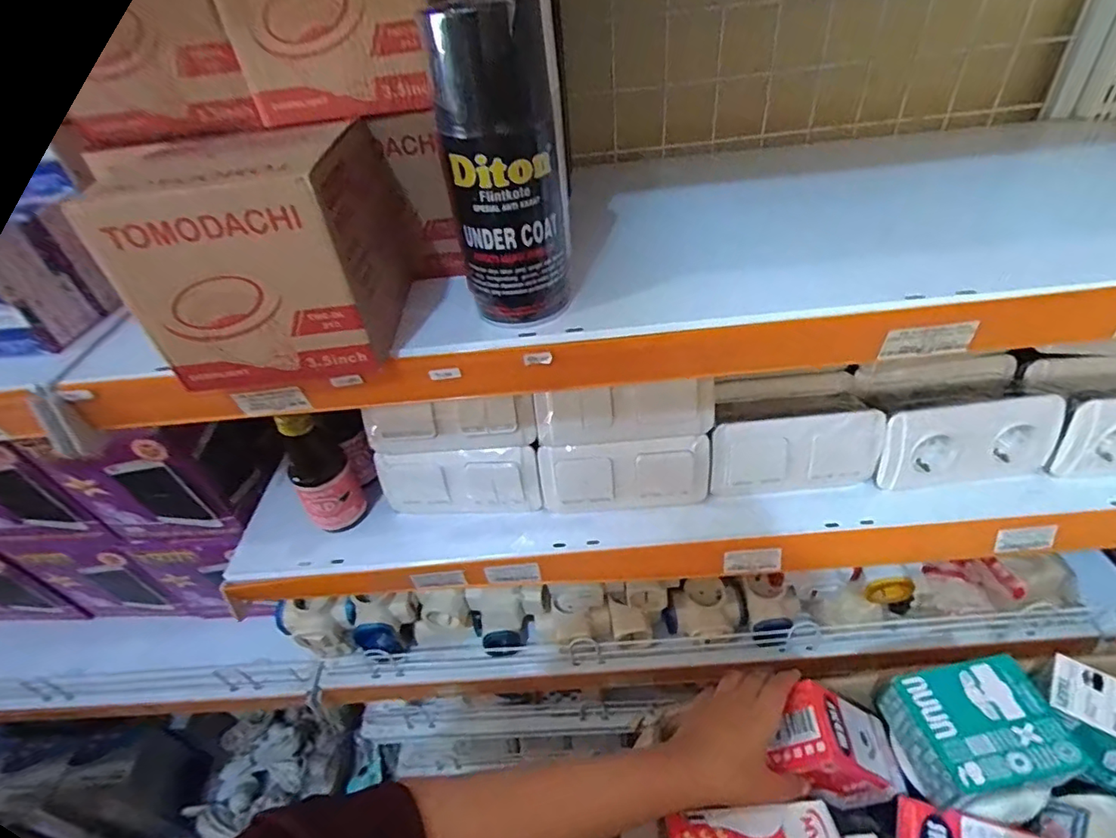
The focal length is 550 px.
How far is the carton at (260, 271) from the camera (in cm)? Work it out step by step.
Edges: (62, 210), (408, 208)
Actual size: about 21.1 cm
Size in pixels = sqrt((408 - 62)^2 + (210 - 208)^2) = 346 px
Depth = focal length * actual size / size in pixels = 550 * 21.1 / 346 = 33.5 cm
